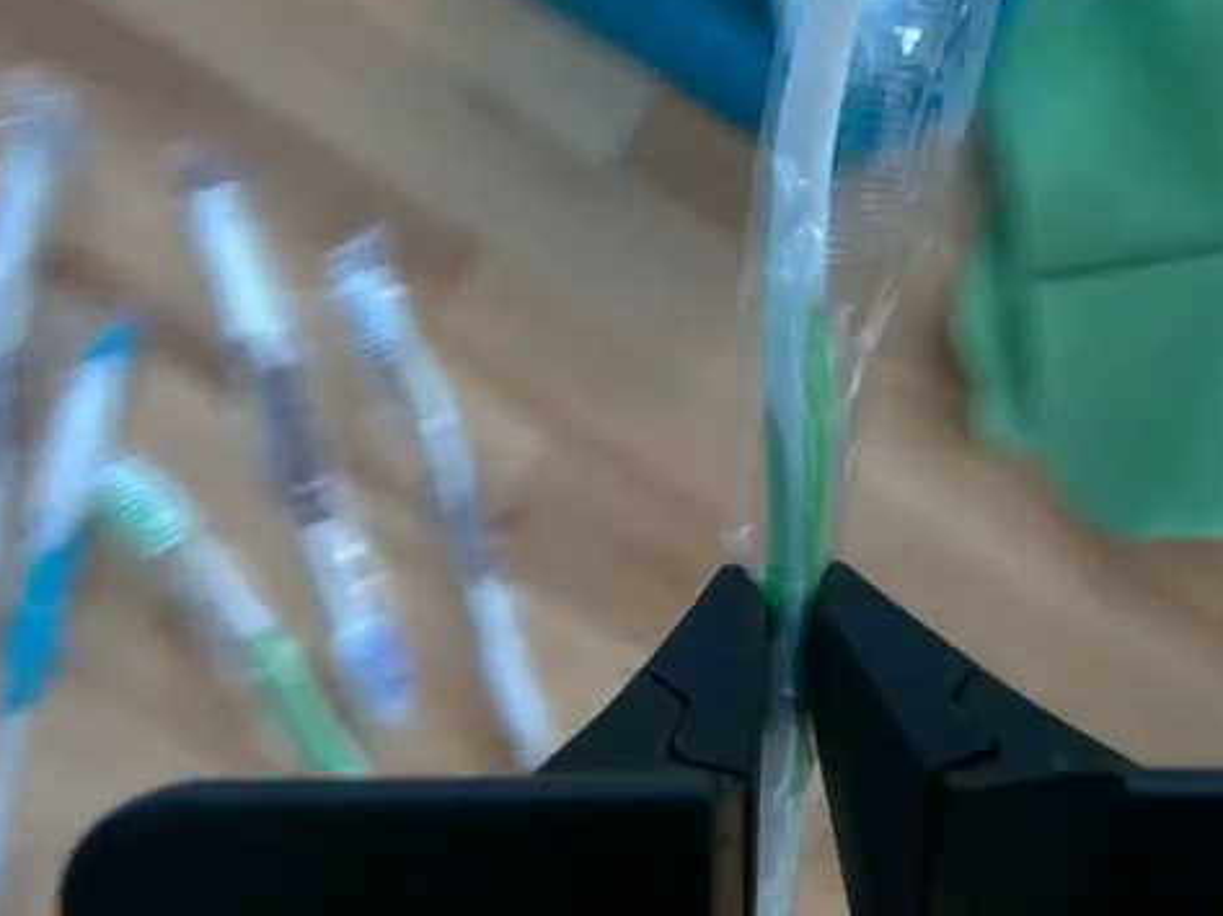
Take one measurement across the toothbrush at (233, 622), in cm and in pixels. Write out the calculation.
Physical span ~ 2.0 cm
Edge pixels: (208, 643), (260, 601)
Span in the image = sqrt((260 - 208)**2 + (643 - 601)**2) = 67 px
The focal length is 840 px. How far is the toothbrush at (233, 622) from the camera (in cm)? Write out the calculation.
Depth = focal length * physical span / span in the image = 840 * 2.0 / 67 = 25.1 cm
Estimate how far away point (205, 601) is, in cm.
25.6
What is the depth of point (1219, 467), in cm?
27.2
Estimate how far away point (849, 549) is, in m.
0.277
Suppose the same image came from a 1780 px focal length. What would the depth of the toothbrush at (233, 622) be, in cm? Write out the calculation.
Depth = focal length * physical span / span in the image = 1780 * 2.0 / 67 = 53.1 cm
